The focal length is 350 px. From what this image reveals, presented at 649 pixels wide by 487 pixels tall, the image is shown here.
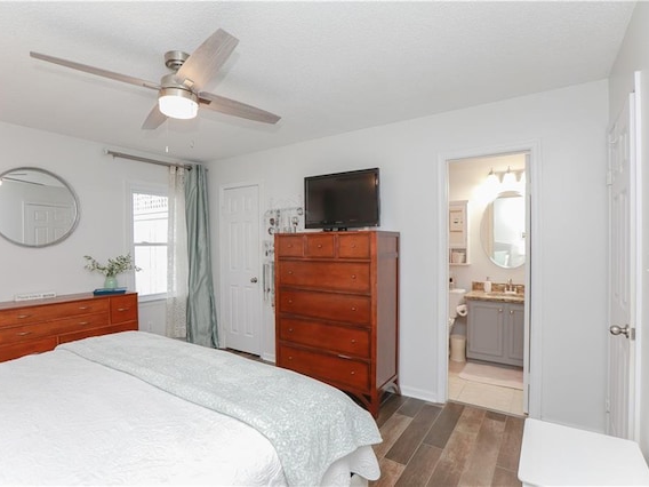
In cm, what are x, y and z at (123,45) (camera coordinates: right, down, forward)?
(-113, -111, 192)

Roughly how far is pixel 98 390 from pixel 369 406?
2.02 meters

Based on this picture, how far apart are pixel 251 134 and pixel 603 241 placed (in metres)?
3.10

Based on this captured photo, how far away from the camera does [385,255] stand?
9.83 ft

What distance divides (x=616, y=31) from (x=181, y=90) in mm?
2307

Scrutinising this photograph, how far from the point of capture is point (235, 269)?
4518 mm

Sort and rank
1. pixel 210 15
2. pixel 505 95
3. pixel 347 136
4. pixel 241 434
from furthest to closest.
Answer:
1. pixel 347 136
2. pixel 505 95
3. pixel 210 15
4. pixel 241 434

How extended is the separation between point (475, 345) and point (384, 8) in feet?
11.9

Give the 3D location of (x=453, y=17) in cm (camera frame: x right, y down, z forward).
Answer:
(64, -112, 175)

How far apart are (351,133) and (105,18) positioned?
2302 millimetres

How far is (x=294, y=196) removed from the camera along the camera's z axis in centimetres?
395

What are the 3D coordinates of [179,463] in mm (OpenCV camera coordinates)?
(-455, 690, 1080)

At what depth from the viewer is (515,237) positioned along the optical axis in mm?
4172

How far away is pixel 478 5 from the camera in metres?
1.67

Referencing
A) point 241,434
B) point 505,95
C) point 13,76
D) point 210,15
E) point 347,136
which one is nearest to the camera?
point 241,434

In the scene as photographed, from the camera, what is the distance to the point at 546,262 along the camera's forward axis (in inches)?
106

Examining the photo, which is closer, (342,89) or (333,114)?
(342,89)

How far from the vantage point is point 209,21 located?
5.69 ft

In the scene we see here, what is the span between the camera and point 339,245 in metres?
2.99

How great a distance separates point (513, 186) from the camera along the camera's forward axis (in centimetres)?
420

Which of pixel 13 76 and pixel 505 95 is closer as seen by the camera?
pixel 13 76

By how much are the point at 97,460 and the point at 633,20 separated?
2.91 metres

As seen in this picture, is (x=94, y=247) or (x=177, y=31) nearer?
(x=177, y=31)
